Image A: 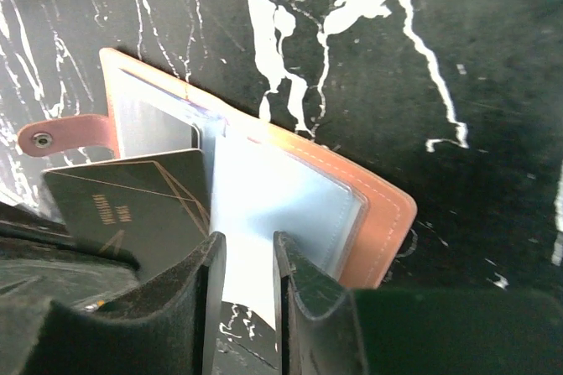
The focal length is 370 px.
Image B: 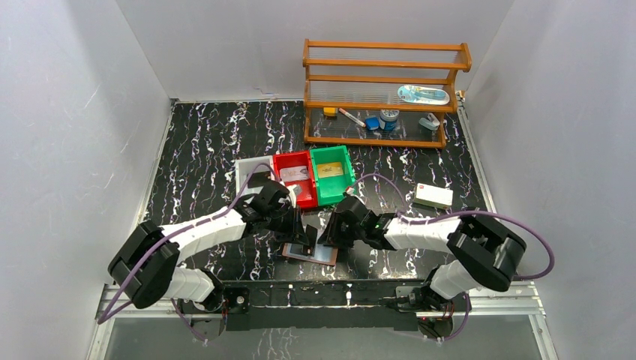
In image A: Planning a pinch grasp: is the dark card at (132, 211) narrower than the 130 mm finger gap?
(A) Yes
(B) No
A
